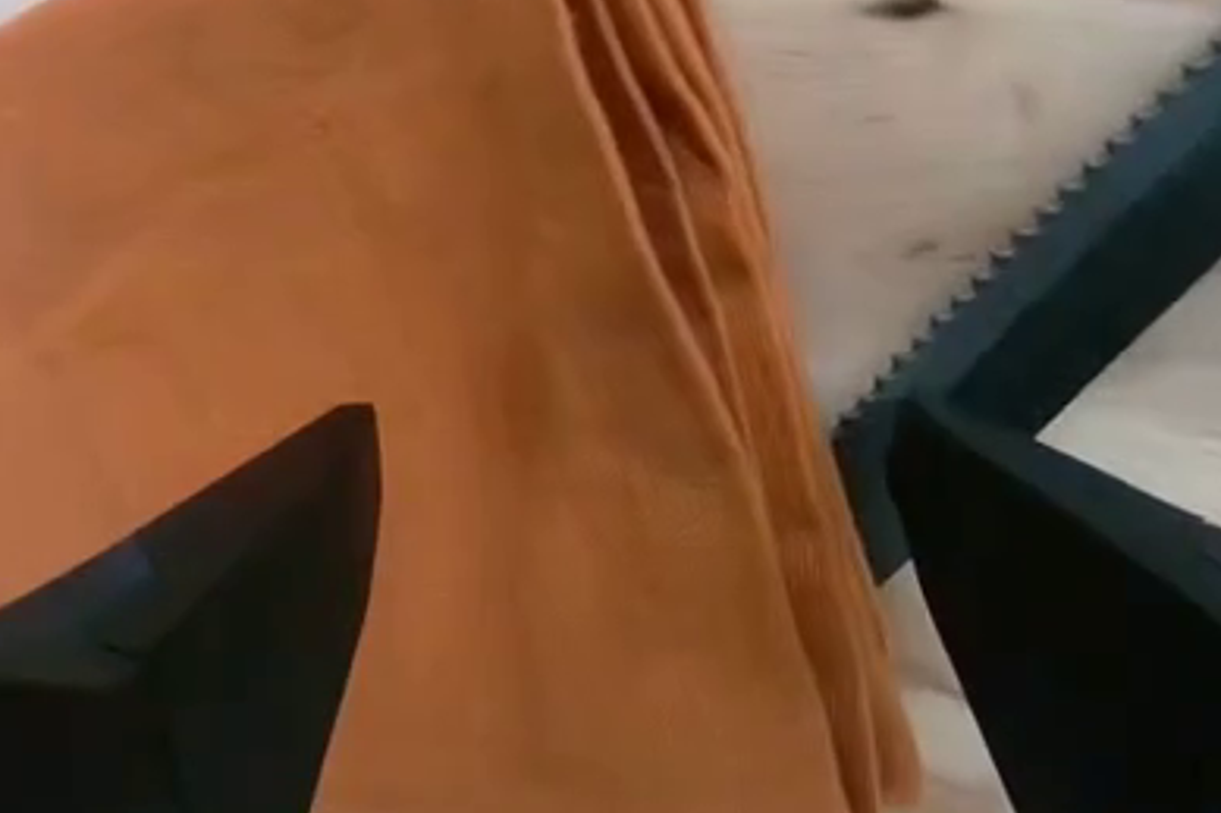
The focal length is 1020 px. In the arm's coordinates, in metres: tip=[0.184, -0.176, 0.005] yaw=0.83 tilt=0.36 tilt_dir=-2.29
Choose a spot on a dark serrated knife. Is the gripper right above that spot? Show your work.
Dark serrated knife: at (1219, 139)
Spot straight below the gripper: (662, 399)
Error right in the picture ≈ 0.051 m
Error up in the picture ≈ 0.033 m
Picture right, in the arm's axes = (cos(yaw), sin(yaw)) = (cos(0.83), sin(0.83)) = (0.675, 0.738)
Picture up, in the arm's axes = (-sin(yaw), cos(yaw)) = (-0.738, 0.675)
Move = error right * picture right + error up * picture up = 0.051 * (0.675, 0.738) + 0.033 * (-0.738, 0.675) = (0.010, 0.060) m
Goal = tip + move = (0.184, -0.176) + (0.010, 0.060) = (0.194, -0.116) m
Length of the move = sqrt(0.010^2 + 0.060^2) = 0.061 m
Lined up (within 0.02 m)? 0.061 >= 0.02, so no
